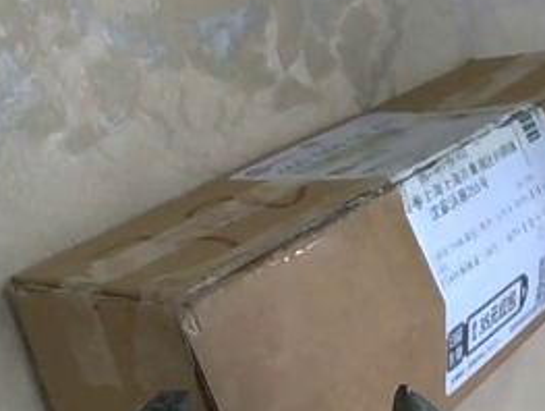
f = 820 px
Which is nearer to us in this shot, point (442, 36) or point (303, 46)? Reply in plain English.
Point (303, 46) is closer to the camera.

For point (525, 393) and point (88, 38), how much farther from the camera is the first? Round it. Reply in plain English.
That's about 17 centimeters.

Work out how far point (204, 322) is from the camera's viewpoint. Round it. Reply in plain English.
Looks like 16 centimeters.

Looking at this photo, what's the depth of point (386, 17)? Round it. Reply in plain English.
About 32 centimeters.

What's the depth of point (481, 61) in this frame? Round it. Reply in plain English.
Maybe 35 centimeters.

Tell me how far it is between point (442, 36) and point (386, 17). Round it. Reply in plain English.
Roughly 4 centimeters in a straight line.

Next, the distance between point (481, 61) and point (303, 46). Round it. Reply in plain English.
It's about 10 centimeters.

